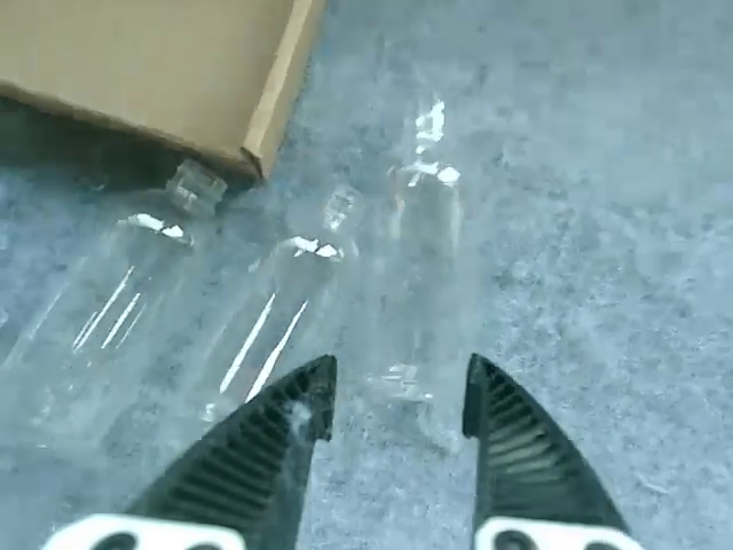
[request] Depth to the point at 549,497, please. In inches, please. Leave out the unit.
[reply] 3.2
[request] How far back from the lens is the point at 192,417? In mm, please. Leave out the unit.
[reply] 208
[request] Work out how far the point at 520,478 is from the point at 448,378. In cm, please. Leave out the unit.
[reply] 12.9
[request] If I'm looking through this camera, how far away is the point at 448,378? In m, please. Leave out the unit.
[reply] 0.215
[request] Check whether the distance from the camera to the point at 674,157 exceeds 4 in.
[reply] yes
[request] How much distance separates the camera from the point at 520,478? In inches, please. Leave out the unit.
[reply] 3.4
